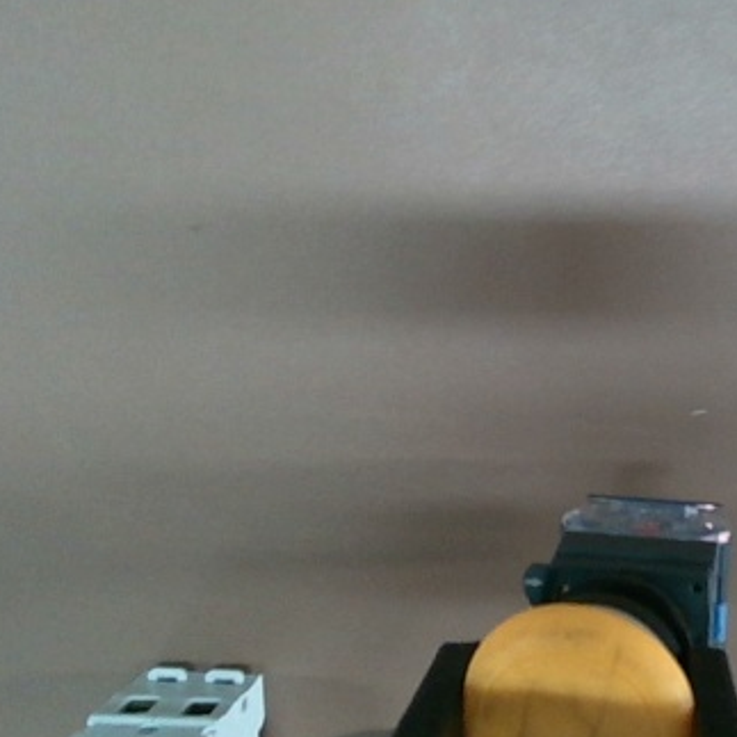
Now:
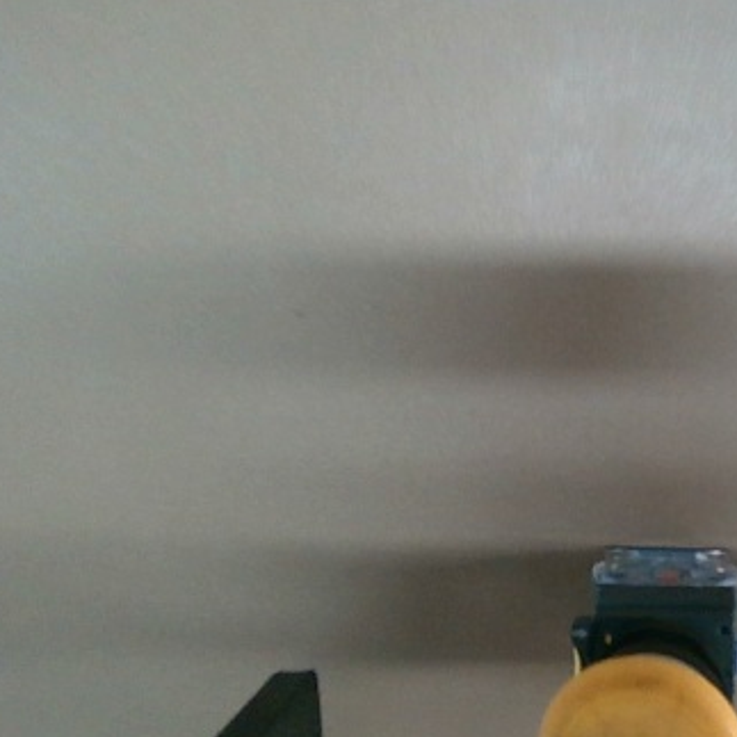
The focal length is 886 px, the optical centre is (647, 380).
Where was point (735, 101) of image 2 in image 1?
[597, 24]
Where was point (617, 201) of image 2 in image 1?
[488, 120]
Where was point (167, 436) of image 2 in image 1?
[71, 346]
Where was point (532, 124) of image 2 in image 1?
[406, 46]
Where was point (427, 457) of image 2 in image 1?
[319, 363]
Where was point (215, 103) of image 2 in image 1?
[100, 25]
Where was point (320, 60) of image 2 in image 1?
out of view
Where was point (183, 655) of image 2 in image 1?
[98, 552]
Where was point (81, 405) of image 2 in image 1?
out of view
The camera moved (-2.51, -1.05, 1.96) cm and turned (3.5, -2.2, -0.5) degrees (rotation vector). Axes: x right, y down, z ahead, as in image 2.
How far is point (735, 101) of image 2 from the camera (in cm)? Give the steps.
In image 1: (597, 24)
Lens distortion: small
Without the rotation = (597, 24) rotated by (-3.5, 2.2, 0.5) degrees = (635, 86)
Disparity in x = 635 - 735 = -100 px
Pixels from centre = 635 - 647 = -12 px
Depth = (focal length * move right - pixels from centre * move ahead) / disparity = (886 * (-2.51) - (-12) * 1.96) / (-100) = (-2223.86 - (-23.52)) / (-100) = -2200.34 / (-100) = 22.0 cm
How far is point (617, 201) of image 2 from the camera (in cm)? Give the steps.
In image 1: (488, 120)
Lens distortion: small
Without the rotation = (488, 120) rotated by (-3.5, 2.2, 0.5) degrees = (527, 178)
Disparity in x = 527 - 617 = -90 px
Pixels from centre = 527 - 647 = -120 px
Depth = (focal length * move right - pixels from centre * move ahead) / disparity = (886 * (-2.51) - (-120) * 1.96) / (-90) = (-2223.86 - (-235.2)) / (-90) = -1988.66 / (-90) = 22.1 cm
